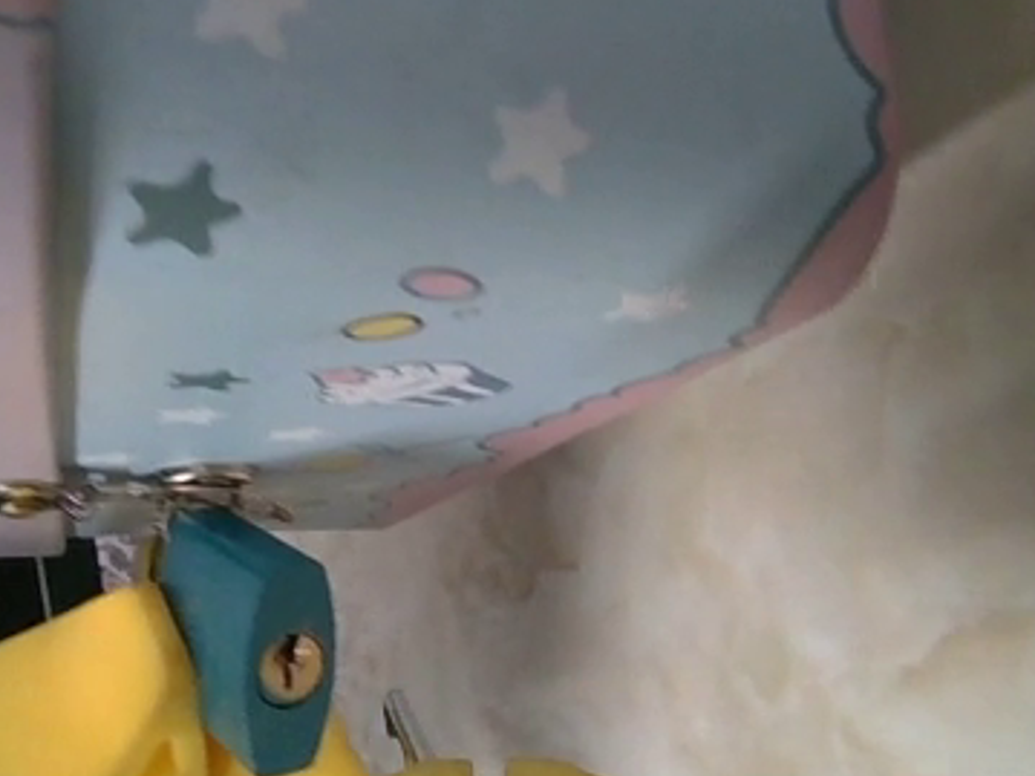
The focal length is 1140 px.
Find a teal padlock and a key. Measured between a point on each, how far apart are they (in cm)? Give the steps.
Teal padlock: at (255, 641), depth: about 12.2 cm
Key: at (405, 722), depth: about 31.7 cm
Difference across the image: about 6.5 cm
Depth difference = 31.7 - 12.2 = 19.5 cm
Total distance = sqrt(difference across the image^2 + depth difference^2) = sqrt(6.5^2 + 19.5^2) = 20.6 cm
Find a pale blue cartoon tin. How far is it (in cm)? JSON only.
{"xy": [428, 62], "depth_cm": 7.8}
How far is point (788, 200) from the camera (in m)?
0.091
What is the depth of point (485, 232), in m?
0.085
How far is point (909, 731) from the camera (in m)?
0.124
